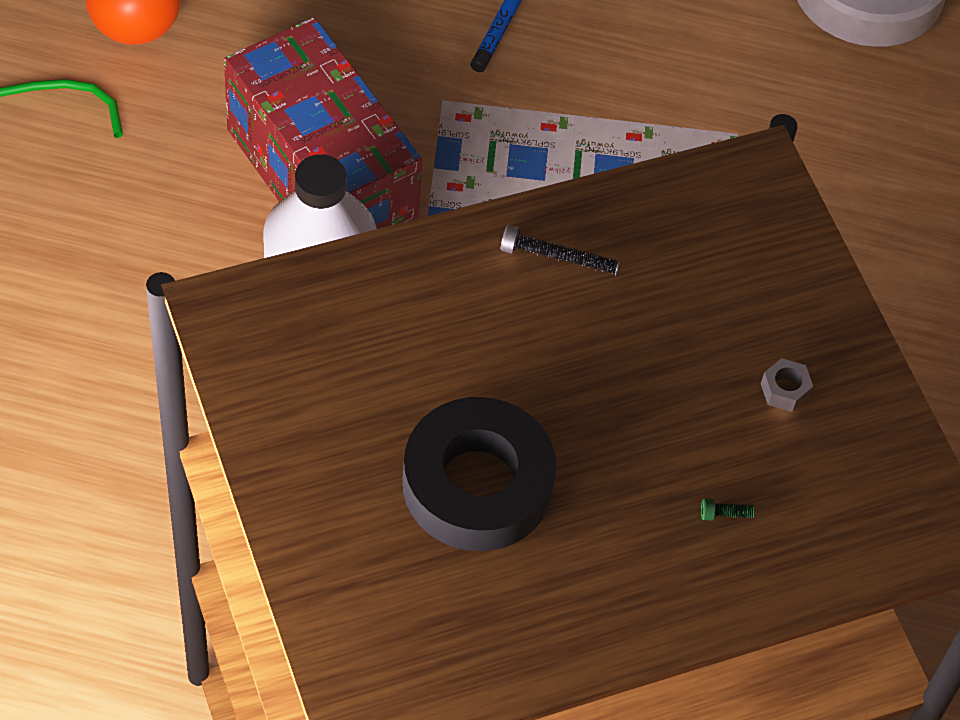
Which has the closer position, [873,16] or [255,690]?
[255,690]

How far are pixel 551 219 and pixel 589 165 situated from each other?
0.56 meters

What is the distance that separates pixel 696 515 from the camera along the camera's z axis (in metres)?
1.00

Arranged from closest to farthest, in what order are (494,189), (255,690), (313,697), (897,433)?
(313,697)
(897,433)
(255,690)
(494,189)

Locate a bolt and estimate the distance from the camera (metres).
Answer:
(555, 251), 1.059 metres

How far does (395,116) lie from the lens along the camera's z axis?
64.69 inches

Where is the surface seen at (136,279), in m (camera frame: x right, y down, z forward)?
(-0.229, -0.054, 1.559)

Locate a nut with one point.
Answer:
(792, 375)

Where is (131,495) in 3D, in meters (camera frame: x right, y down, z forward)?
(-0.219, 0.085, 1.474)

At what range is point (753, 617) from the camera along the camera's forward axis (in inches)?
38.56

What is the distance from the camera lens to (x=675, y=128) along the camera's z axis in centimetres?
165.3

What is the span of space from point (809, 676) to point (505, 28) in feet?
2.28

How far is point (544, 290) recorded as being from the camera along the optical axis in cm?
105.8

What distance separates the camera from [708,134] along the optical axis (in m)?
1.65

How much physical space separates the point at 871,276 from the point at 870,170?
9.0 cm

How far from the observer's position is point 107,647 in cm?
141.9

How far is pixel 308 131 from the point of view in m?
1.53

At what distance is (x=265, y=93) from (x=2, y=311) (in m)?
0.23
